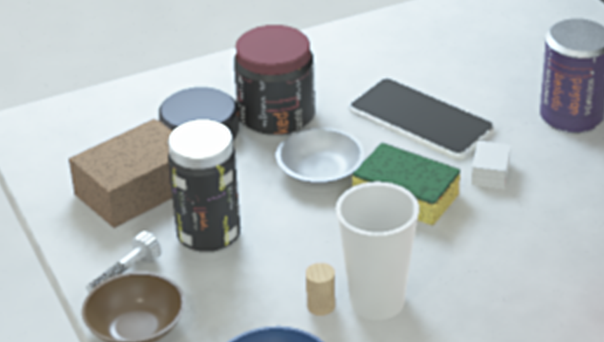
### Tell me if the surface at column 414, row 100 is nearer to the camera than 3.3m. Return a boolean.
True

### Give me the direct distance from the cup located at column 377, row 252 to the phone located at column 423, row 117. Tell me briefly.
~0.33m

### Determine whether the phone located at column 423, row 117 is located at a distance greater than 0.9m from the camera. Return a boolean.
True

